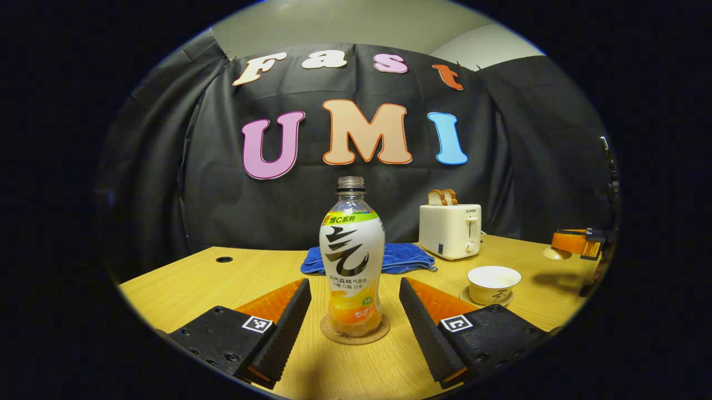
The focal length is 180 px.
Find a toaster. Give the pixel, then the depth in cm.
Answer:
(450, 230), 42.8 cm

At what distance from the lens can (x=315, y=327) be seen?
18.3 cm

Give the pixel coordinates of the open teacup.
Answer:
[493,280]

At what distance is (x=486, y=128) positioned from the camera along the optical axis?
707mm

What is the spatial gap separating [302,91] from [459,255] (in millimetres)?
942

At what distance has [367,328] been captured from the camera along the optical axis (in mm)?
161

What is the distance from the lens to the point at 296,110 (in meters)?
0.64

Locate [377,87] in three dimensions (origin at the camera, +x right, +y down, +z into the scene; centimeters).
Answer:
(9.1, -62.6, 67.4)

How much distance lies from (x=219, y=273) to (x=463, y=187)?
951mm

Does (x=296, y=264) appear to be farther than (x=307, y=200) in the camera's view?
No

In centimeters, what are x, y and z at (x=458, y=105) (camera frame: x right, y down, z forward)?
(54.6, -61.2, 72.7)

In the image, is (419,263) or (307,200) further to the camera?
(307,200)

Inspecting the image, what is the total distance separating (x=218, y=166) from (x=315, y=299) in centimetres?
73.3

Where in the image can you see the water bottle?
[352, 256]

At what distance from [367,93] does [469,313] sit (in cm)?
87.7

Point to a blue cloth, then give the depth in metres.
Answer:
[403, 257], 0.433 metres

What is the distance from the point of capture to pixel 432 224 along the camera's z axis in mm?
509

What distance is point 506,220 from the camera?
0.71 meters

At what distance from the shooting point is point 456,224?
1.378 feet

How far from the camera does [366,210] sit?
16.1 cm

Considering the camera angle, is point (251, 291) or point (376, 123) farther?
point (376, 123)
